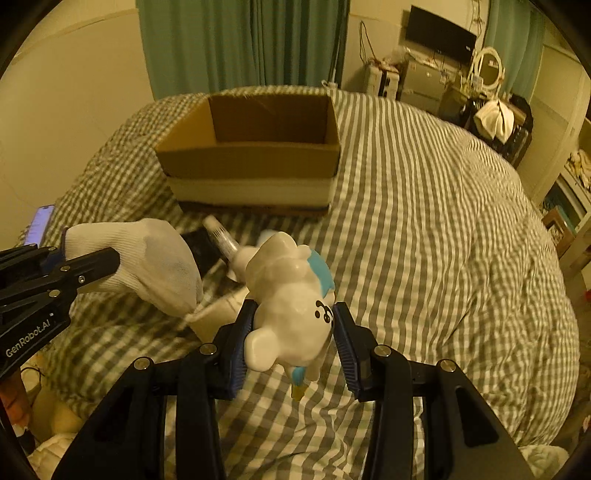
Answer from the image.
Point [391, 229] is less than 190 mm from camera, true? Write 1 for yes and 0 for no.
0

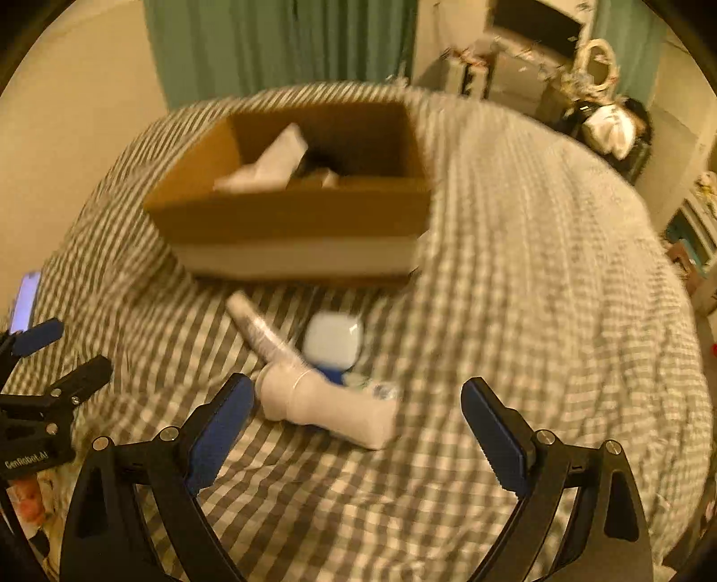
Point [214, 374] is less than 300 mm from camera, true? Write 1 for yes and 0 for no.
1

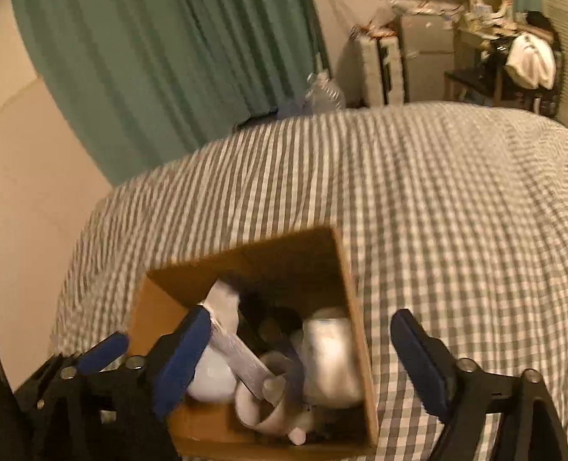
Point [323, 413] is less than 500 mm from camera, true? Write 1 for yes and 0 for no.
1

